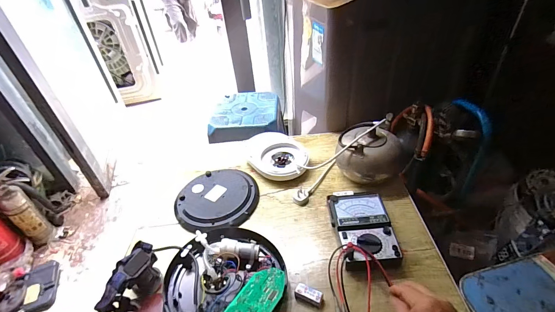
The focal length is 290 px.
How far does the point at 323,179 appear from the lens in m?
0.785

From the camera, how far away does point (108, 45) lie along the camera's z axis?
6.751 ft

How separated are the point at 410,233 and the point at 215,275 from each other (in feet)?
1.356

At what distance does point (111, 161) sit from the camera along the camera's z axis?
1.622 metres

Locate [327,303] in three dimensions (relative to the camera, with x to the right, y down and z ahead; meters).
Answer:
(0.091, 0.269, 0.536)

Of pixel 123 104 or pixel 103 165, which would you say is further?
pixel 123 104

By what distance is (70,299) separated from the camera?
1.081 m

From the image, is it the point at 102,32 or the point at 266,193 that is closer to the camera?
the point at 266,193

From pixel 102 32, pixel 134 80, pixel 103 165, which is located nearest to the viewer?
pixel 103 165

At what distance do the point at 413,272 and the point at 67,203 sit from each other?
1538 millimetres

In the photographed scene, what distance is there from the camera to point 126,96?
2.169m

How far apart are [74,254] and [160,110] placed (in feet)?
4.578

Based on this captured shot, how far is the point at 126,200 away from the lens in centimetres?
144.4

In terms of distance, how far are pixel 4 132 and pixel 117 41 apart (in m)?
1.069

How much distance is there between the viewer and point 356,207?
2.134 ft

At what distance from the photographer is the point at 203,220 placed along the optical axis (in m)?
0.699

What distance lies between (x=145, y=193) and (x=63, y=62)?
3.076ft

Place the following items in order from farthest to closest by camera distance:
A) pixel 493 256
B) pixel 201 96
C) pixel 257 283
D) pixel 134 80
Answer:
pixel 201 96
pixel 134 80
pixel 493 256
pixel 257 283

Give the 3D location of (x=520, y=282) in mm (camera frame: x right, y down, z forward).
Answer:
(445, 231, 539)

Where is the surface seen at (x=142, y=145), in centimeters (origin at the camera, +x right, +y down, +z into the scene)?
(-85.2, -6.8, 185.7)

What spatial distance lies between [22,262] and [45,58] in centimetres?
106.8

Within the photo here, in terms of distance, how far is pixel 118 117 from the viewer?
211.8 cm

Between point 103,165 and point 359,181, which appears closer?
point 359,181
